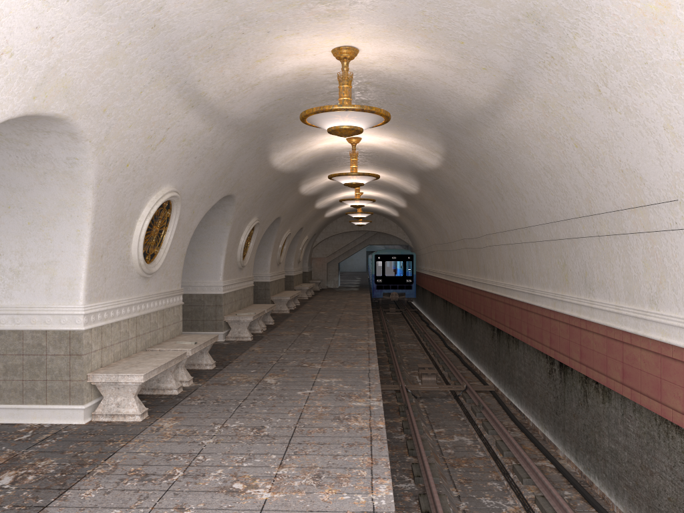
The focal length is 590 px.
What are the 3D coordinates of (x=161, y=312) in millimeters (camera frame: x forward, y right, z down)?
(8507, -2595, 801)

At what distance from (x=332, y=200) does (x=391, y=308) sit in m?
10.5

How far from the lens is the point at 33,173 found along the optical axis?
5.67 m

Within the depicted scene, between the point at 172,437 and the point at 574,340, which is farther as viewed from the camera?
the point at 574,340

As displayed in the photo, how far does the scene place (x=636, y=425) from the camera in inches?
237

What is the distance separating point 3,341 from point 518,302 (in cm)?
776

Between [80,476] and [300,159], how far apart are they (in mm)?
8535

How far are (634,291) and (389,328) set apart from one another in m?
17.2

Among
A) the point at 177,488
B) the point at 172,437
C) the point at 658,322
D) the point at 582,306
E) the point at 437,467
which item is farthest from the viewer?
the point at 437,467

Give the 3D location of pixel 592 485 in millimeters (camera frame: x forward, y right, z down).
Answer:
(7038, 2972, 2718)

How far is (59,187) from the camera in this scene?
5805mm

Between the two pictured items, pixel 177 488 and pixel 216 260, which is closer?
pixel 177 488

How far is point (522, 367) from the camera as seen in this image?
10.4m

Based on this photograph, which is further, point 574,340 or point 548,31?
point 574,340

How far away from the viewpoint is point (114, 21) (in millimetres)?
4320

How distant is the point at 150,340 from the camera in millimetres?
8082

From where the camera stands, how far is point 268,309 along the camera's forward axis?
14257 mm

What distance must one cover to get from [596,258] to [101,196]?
17.6ft

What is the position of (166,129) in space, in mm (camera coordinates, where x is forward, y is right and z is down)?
(6506, -1926, -1390)

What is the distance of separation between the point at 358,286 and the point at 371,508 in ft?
98.4

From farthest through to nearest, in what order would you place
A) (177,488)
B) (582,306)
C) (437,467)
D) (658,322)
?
(437,467), (582,306), (658,322), (177,488)

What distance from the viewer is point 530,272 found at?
31.0 ft

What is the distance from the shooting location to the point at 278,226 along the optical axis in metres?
17.5
